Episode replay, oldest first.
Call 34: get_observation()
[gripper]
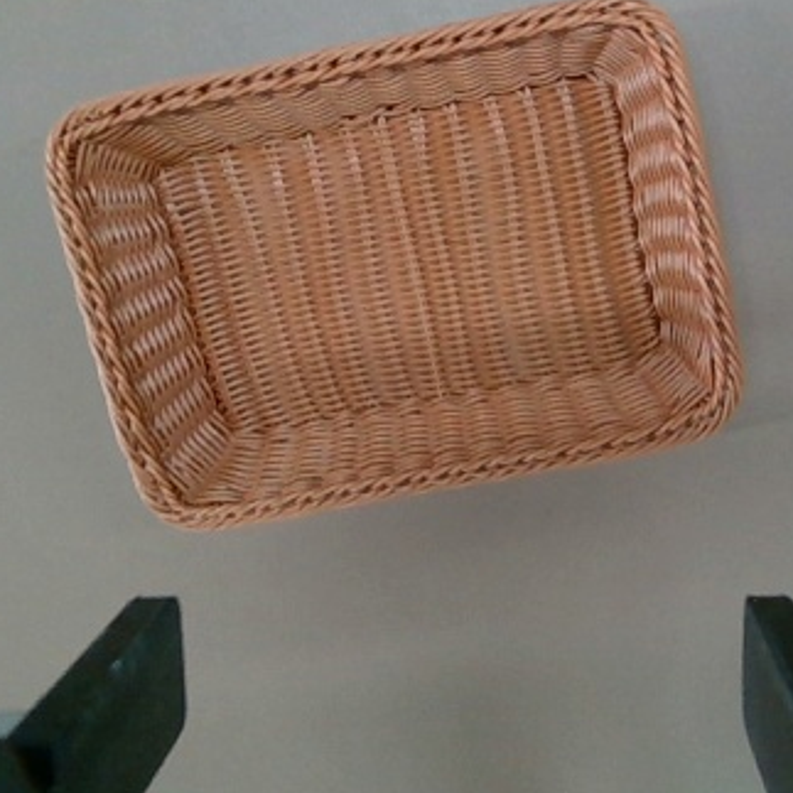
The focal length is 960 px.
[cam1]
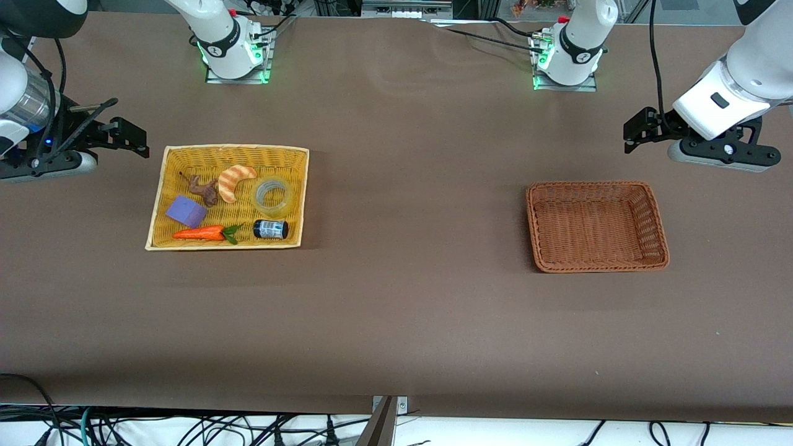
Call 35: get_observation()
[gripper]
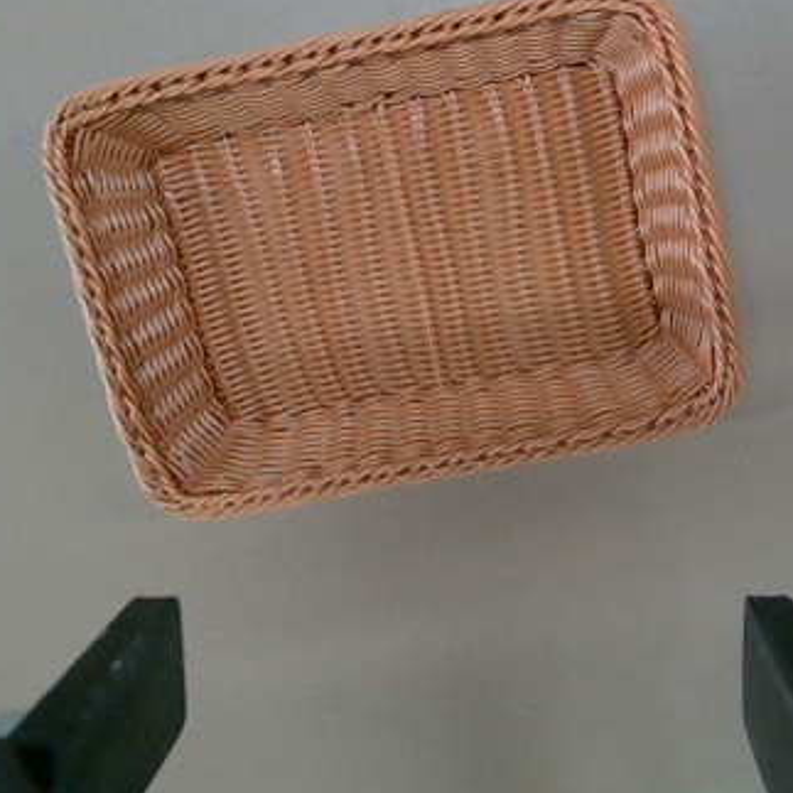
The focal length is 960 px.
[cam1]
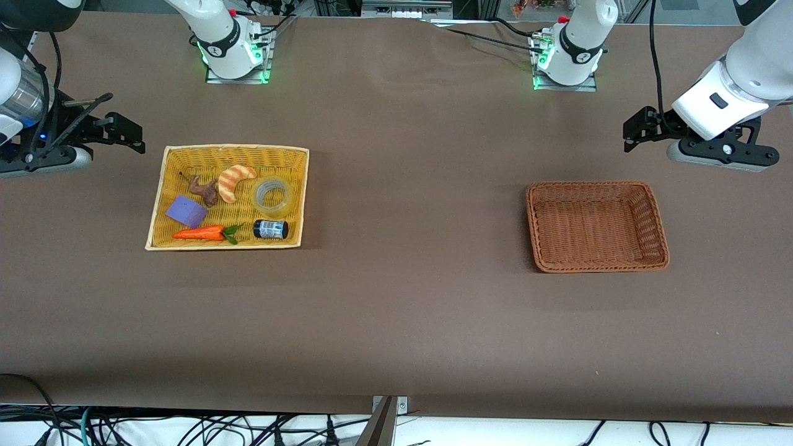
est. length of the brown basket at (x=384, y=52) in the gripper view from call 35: 33.9 cm
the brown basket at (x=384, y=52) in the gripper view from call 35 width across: 23.8 cm
